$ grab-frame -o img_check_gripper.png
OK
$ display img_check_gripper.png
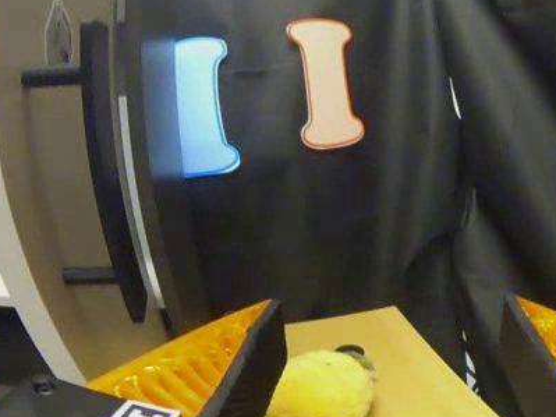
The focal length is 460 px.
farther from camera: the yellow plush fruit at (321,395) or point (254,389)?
yellow plush fruit at (321,395)
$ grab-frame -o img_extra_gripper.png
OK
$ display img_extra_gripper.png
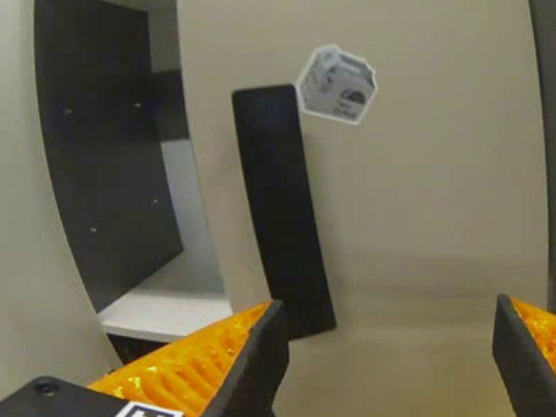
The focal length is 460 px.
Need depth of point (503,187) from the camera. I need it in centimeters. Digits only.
30
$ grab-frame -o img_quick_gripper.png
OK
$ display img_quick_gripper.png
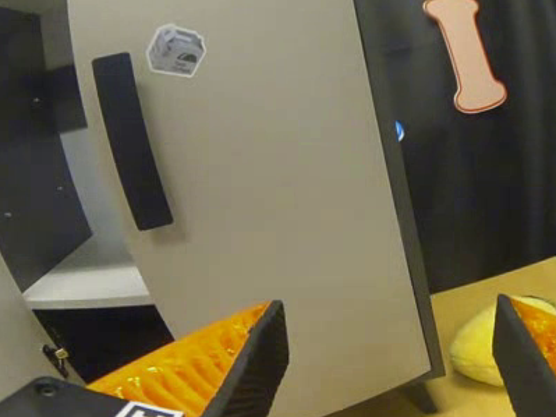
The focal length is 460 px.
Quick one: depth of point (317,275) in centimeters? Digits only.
45
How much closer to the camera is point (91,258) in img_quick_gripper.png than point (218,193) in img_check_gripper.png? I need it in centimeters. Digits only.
17
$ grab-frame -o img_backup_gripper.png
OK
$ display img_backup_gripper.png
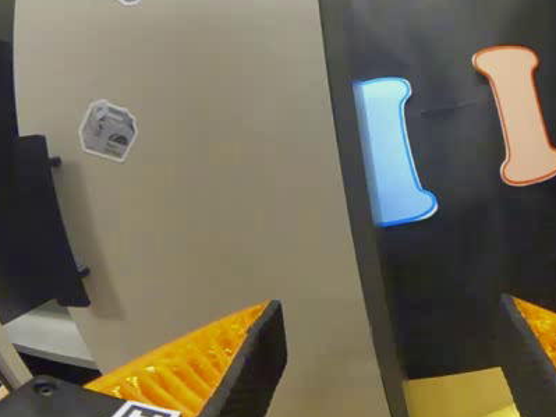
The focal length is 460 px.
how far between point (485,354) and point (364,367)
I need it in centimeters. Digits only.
60
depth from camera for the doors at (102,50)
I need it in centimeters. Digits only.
29
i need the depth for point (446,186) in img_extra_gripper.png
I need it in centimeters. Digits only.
31
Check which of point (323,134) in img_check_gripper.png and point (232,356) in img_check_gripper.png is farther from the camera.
point (323,134) in img_check_gripper.png
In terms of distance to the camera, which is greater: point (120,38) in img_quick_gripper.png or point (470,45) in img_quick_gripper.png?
point (470,45) in img_quick_gripper.png
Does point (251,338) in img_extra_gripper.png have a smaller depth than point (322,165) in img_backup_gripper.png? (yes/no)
yes
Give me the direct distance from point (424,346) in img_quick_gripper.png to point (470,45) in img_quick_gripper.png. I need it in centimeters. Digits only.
72
